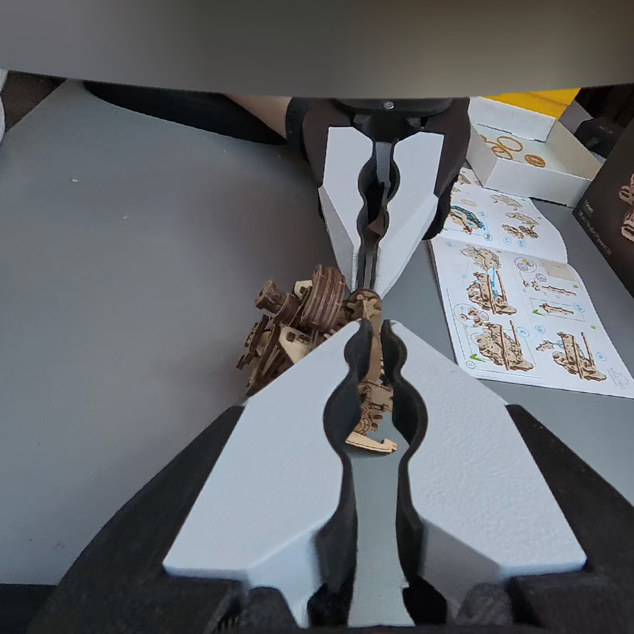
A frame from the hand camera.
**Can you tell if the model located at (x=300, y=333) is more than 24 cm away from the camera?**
Nope

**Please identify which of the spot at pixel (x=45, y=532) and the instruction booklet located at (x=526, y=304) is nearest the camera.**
The spot at pixel (x=45, y=532)

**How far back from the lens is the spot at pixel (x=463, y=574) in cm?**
6 cm

